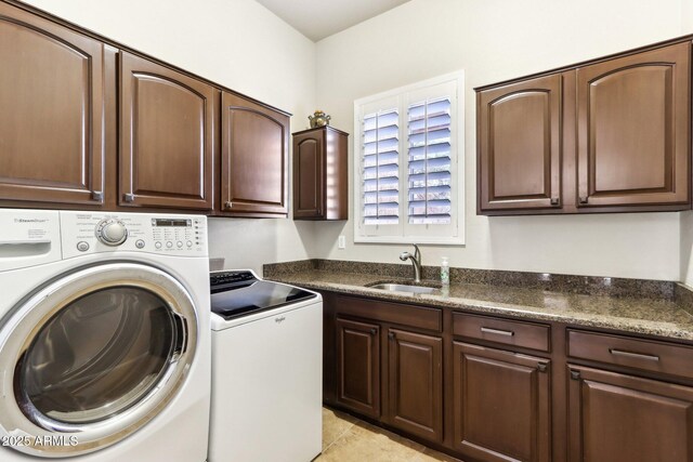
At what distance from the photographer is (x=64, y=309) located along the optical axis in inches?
41.6

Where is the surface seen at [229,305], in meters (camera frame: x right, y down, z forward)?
(-0.57, 0.36, 1.62)

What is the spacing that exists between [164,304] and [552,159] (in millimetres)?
2006

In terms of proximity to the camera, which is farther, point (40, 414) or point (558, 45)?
point (558, 45)

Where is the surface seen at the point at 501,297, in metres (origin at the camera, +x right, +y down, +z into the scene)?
(0.88, 0.37, 1.91)

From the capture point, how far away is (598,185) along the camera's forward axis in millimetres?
1706

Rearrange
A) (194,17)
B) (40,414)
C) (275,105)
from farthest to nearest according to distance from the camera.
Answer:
(275,105)
(194,17)
(40,414)

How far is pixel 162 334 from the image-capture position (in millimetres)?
1317

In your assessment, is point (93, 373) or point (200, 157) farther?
point (200, 157)

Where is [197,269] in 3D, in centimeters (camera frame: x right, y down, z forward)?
(-60, 16, 136)

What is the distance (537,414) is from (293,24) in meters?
3.32

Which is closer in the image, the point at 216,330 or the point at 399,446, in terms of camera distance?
the point at 216,330

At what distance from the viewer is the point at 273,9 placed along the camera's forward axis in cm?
276

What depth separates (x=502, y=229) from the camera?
227 centimetres

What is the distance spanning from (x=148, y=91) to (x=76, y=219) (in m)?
0.83

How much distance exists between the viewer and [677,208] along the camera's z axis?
1.57 meters

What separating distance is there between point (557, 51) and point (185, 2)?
7.87 feet

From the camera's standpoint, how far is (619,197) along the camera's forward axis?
1661 millimetres

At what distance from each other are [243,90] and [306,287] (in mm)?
1579

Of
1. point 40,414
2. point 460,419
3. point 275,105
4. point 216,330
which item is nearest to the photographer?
point 40,414

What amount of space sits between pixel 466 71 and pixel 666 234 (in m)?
1.56

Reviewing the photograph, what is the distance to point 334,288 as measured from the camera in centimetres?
224

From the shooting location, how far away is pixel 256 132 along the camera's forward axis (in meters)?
2.14
